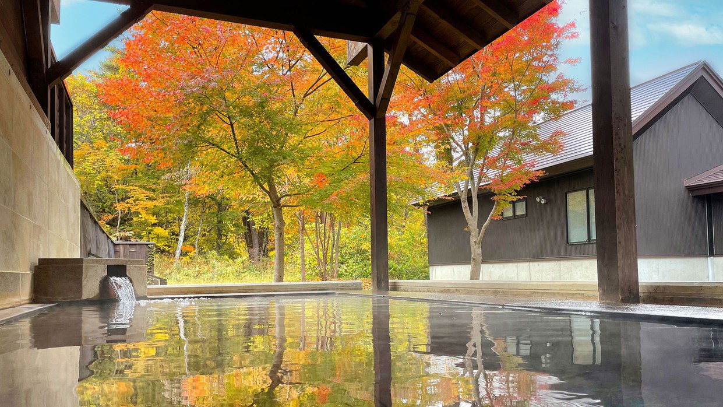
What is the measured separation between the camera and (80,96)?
19.6 metres

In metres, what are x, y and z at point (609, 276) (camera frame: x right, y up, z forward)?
(1.85, -0.54, 3.85)

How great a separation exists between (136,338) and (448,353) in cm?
140

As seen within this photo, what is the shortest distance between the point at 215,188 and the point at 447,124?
505cm

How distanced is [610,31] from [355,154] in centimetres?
621

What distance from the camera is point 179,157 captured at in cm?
903

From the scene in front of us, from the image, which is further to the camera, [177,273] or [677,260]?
[177,273]

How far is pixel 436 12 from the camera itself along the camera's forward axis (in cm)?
627

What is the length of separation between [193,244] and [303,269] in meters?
9.66

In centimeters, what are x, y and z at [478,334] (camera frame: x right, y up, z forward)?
(51, -58, 228)

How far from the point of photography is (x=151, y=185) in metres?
19.4

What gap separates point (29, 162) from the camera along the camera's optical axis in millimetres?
4816

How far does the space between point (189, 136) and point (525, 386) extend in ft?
27.7

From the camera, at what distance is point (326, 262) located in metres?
14.5

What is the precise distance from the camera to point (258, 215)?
19.7 meters

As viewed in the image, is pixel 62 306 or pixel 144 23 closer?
pixel 62 306

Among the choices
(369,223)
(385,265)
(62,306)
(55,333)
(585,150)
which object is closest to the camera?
(55,333)

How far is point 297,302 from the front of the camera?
224 inches

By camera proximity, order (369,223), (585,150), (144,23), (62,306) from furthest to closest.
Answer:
(369,223) > (585,150) > (144,23) > (62,306)

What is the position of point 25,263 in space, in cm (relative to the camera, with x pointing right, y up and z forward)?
(-301, -54, 464)

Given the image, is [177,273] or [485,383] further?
[177,273]

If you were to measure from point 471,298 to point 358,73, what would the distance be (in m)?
6.71

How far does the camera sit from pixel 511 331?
2.38 meters
